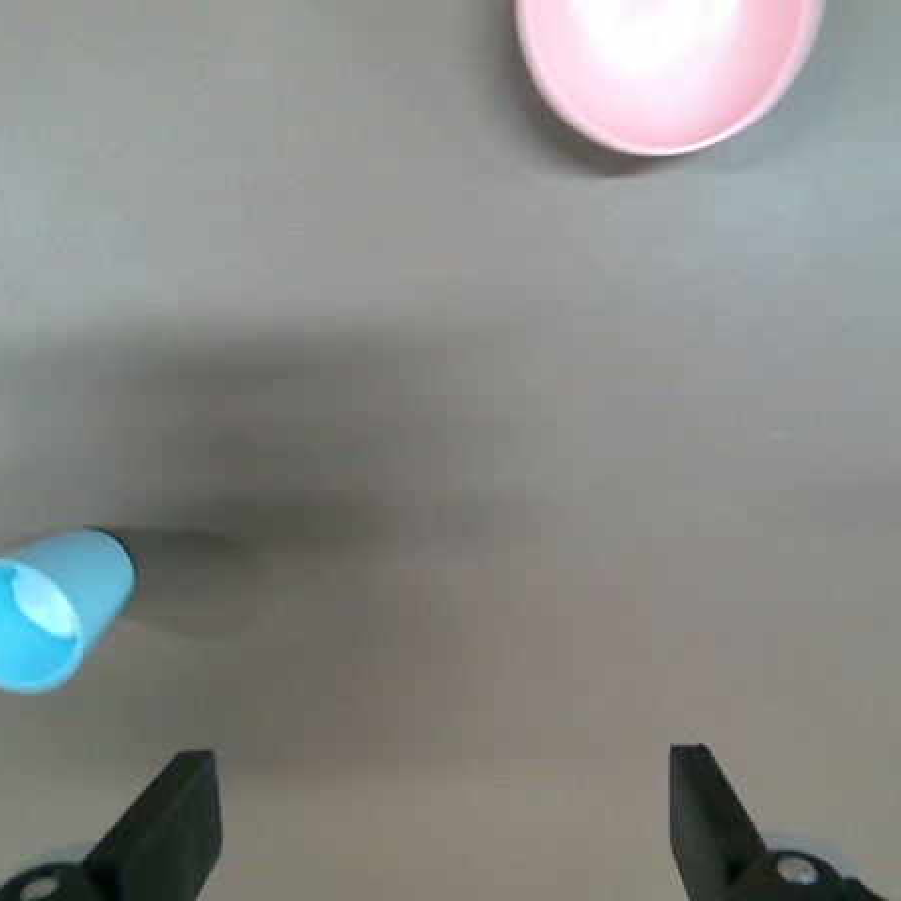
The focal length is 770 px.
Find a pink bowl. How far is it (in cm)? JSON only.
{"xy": [655, 78], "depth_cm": 39.0}
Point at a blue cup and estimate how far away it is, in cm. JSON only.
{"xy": [26, 611], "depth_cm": 45.9}
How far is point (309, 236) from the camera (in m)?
0.428
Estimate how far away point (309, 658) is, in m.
0.504
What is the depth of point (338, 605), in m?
0.492
